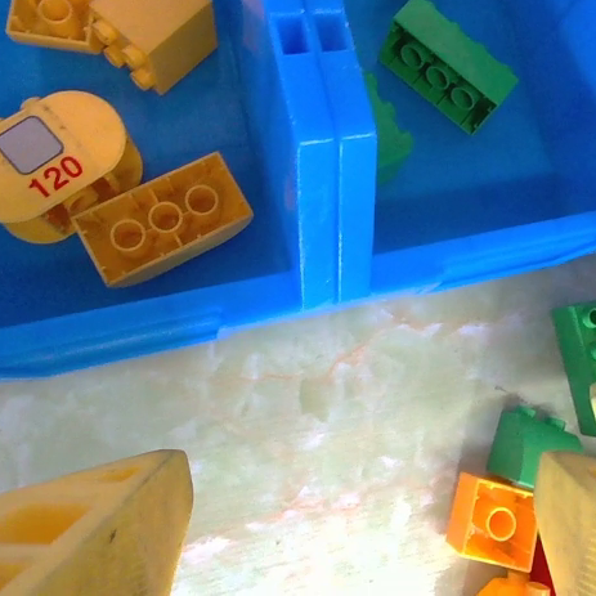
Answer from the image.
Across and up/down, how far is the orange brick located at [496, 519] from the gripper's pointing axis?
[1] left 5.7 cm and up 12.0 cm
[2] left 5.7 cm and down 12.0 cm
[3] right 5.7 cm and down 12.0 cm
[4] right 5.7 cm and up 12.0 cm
3
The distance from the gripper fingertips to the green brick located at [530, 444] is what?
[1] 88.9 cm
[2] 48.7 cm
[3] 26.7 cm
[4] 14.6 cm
4
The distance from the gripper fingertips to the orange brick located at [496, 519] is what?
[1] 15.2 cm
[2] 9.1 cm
1
